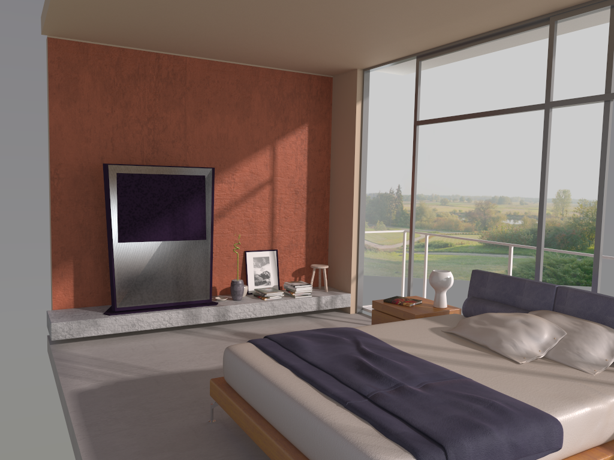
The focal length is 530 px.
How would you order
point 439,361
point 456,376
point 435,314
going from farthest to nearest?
point 435,314 → point 439,361 → point 456,376

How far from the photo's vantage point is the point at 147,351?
5.25 m

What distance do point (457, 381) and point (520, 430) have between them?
56 cm

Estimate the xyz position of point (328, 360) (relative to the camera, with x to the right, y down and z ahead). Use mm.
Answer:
(136, 808, 3296)

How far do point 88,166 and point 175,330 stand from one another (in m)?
2.05

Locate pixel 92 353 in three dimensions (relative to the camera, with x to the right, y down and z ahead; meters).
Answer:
(-2.08, 1.20, 5.16)

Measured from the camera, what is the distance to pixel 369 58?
620 cm

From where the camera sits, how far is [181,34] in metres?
5.34

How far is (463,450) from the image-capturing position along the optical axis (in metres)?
2.28

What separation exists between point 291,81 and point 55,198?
3198mm

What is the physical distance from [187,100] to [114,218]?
168cm

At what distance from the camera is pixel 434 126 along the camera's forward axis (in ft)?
75.2

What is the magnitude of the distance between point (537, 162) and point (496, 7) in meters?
19.8

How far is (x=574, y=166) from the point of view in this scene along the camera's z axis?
72.5 ft

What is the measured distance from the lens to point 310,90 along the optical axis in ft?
23.2

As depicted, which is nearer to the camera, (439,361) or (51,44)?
(439,361)

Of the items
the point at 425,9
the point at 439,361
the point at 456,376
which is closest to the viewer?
the point at 456,376

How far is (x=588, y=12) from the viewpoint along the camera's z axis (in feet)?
13.7

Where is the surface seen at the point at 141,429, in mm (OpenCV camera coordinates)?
(-1118, 1353, 3599)

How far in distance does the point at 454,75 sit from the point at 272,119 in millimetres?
17915

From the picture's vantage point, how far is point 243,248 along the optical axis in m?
6.78

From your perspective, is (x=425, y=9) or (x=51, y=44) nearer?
(x=425, y=9)

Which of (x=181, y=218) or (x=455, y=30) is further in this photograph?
(x=181, y=218)
